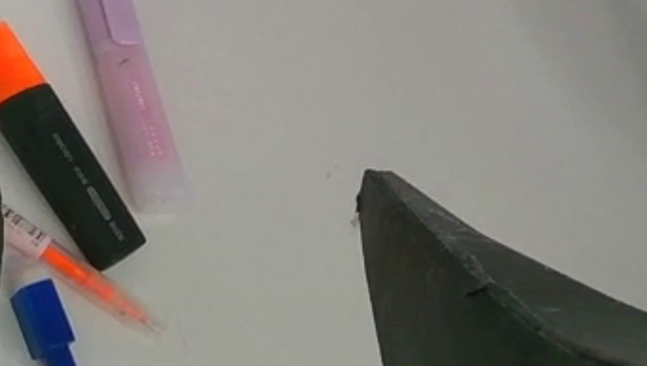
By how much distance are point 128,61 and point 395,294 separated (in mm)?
242

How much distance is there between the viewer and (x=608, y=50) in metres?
0.619

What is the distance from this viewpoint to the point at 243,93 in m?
0.388

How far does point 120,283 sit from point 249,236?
0.216 feet

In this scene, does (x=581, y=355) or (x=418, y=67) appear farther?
(x=418, y=67)

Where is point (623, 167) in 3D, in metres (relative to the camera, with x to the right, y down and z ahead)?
(0.185, -0.012, 0.551)

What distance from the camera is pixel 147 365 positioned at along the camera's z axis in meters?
0.297

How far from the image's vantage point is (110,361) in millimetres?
288

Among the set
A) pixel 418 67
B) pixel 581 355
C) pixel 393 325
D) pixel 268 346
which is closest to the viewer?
pixel 581 355

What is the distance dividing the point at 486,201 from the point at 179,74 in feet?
0.599

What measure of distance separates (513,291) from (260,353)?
9.57 inches

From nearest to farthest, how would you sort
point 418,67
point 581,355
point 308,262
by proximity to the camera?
point 581,355 < point 308,262 < point 418,67

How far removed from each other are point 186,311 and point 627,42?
45.7 cm

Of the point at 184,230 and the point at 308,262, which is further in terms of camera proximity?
the point at 308,262

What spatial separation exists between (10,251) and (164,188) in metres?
0.068

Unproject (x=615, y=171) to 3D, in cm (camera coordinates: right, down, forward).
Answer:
(17.8, -0.9, 54.2)

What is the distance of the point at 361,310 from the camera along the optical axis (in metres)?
0.369

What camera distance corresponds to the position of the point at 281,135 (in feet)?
1.279

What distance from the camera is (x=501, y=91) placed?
515 millimetres

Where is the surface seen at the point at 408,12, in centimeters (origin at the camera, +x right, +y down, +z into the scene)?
(5.0, -10.4, 50.0)

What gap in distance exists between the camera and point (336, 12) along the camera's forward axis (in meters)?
0.460

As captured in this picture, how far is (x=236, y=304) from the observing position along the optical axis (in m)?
0.332

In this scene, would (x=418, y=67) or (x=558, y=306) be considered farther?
(x=418, y=67)
